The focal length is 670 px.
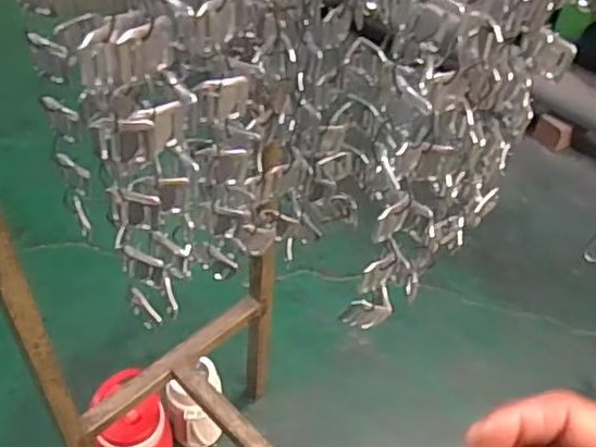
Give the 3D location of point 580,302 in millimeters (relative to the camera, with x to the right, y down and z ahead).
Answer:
(693, 196, 1652)

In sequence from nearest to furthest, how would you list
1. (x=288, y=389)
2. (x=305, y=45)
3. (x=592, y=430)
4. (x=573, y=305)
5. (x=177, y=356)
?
(x=592, y=430) < (x=305, y=45) < (x=177, y=356) < (x=288, y=389) < (x=573, y=305)

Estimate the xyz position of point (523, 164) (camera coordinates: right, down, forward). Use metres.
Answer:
(0.653, -0.169, 1.962)

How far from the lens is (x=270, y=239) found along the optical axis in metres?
0.554

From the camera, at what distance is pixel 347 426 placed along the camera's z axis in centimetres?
139.9

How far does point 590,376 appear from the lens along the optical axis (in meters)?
1.465

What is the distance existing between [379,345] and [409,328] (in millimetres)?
81

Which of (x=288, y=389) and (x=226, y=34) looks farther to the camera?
(x=288, y=389)

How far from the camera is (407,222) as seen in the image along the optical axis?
0.473 m

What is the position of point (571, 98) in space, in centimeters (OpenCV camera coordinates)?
(77.5, -35.3, 193.2)

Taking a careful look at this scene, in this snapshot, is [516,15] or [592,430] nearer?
[592,430]

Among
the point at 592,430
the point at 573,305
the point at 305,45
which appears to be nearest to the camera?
the point at 592,430

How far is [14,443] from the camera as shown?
4.031 ft

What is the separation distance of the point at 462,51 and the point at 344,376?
43.77 inches

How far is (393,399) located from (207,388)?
546 millimetres

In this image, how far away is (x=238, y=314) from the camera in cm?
110.0

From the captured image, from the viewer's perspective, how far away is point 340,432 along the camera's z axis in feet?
4.576

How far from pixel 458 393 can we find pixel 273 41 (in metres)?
1.131

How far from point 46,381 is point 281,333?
0.692 metres

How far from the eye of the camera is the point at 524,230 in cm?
181.5

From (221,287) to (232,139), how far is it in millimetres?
955

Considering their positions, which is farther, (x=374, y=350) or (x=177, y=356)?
(x=374, y=350)

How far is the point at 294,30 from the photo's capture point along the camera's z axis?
449 millimetres
